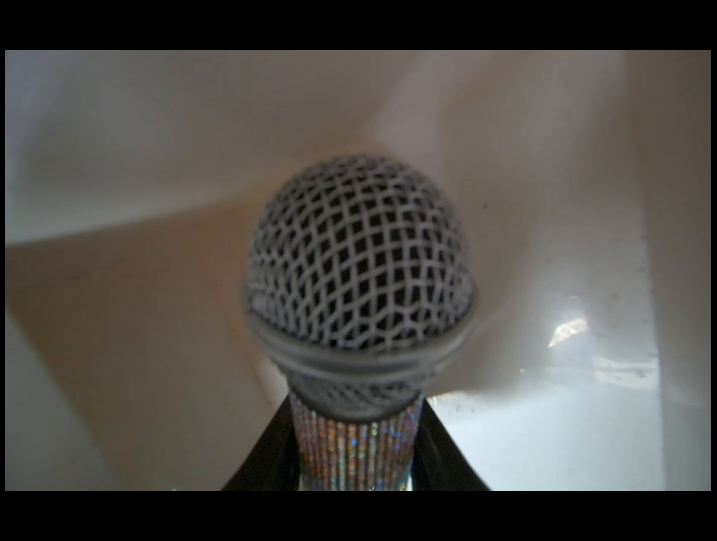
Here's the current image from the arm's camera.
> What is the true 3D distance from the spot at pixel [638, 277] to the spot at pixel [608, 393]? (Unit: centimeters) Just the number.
3.7
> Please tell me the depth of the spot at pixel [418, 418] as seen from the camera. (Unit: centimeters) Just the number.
7.6
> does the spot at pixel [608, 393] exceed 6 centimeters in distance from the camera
yes
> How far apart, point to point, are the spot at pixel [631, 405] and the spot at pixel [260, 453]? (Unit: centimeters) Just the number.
11.0
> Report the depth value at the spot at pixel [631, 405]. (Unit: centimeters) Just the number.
7.5
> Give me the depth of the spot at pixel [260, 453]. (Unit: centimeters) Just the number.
6.4
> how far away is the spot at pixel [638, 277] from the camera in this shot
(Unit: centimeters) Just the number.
6.3
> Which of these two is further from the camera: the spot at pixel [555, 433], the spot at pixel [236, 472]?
spot at pixel [555, 433]
